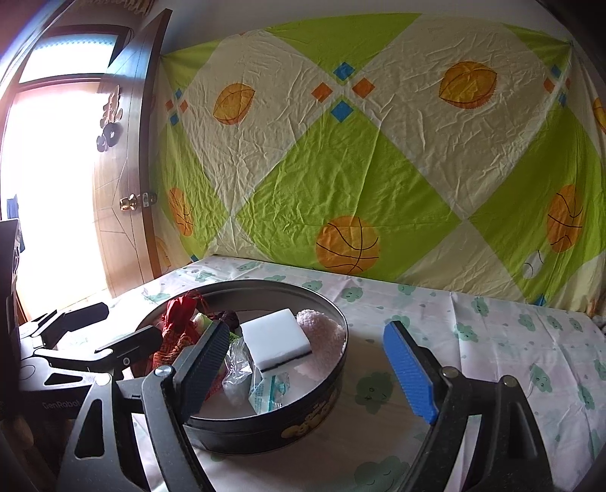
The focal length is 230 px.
The spot at pixel (271, 426) lies at roughly 15 centimetres from the camera.
The photo places the spot at pixel (405, 276) at a depth of 49 centimetres.
The real-world distance between the spot at pixel (405, 276) and the spot at pixel (456, 386) is approximately 46 centimetres.
From where the picture was taken, the spot at pixel (172, 385) is about 7 centimetres away.
